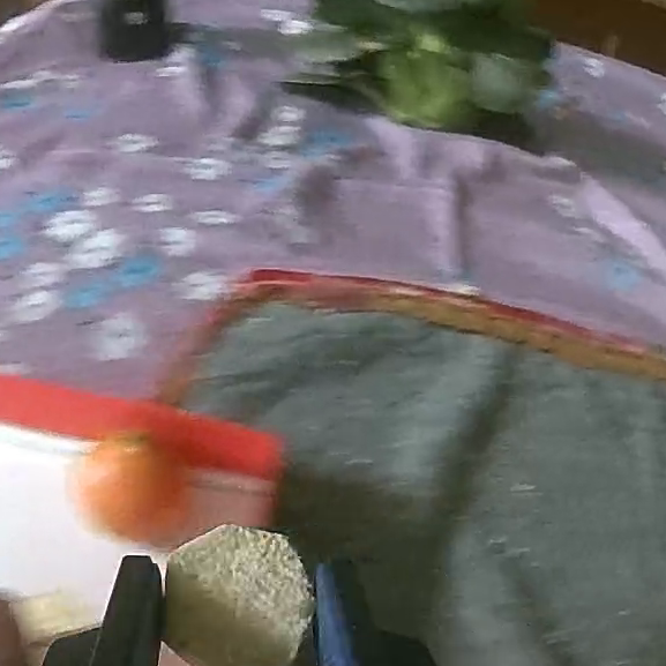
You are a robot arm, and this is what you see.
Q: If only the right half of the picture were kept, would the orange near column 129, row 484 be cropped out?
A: yes
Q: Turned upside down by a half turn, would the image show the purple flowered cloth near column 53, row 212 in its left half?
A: no
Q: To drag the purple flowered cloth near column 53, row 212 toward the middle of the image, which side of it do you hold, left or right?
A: right
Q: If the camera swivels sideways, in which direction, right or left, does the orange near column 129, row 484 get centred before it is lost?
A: left
